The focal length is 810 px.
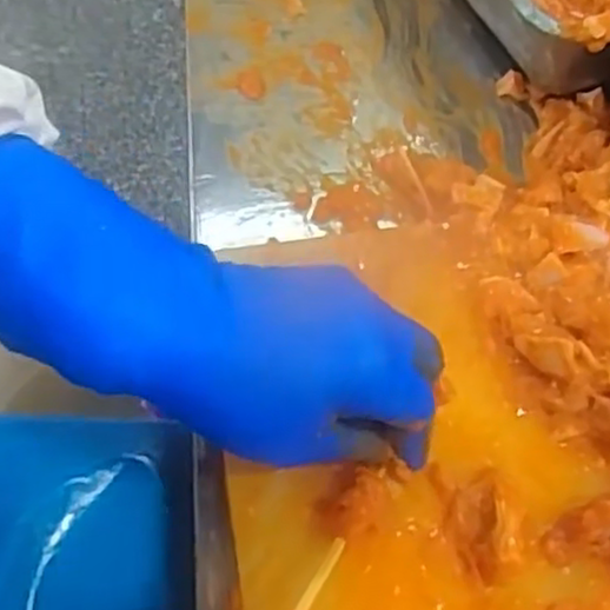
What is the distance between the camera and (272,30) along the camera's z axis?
54.8 centimetres

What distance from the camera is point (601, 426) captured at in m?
0.370

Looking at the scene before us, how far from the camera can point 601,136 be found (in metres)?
0.458

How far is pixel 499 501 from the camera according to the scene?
0.348 meters

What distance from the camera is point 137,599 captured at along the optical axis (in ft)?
1.302

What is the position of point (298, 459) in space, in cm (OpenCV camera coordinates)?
(-0.1, 5.9, 32.7)

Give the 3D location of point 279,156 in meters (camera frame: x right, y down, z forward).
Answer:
(-0.015, -0.090, 0.487)

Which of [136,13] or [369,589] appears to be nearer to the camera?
[369,589]

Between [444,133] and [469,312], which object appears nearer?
[469,312]

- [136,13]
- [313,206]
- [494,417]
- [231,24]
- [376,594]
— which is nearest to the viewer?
[376,594]

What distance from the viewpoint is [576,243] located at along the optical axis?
41.2cm

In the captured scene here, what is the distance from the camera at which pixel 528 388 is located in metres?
0.387

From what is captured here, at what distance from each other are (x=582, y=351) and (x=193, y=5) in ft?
1.192

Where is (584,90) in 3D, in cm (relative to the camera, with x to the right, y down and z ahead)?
(18.0, -13.8, 49.3)

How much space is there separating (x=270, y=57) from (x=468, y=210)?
0.606ft

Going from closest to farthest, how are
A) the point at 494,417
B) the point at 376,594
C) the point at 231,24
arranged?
the point at 376,594, the point at 494,417, the point at 231,24

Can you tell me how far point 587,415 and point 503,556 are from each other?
3.22 inches

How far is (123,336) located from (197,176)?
19.8cm

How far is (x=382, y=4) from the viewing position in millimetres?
567

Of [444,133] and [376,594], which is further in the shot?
[444,133]

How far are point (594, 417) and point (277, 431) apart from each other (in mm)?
154

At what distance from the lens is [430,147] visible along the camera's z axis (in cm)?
49.4
